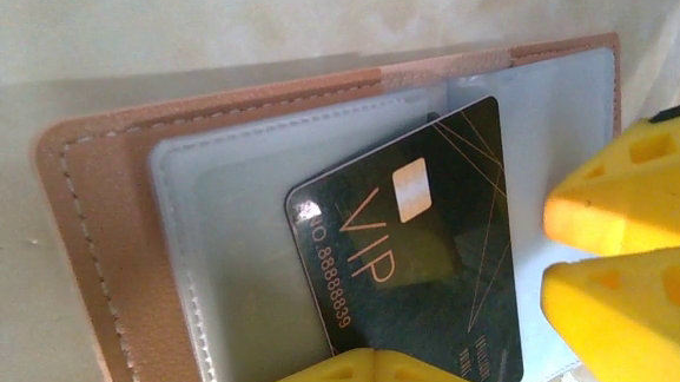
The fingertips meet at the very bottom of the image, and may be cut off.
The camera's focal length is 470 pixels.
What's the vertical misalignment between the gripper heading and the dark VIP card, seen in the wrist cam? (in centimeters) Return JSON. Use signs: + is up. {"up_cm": 2.6}
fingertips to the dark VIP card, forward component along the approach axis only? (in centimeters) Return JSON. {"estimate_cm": 1.3}
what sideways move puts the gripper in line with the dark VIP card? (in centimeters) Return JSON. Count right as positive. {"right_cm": 0.6}
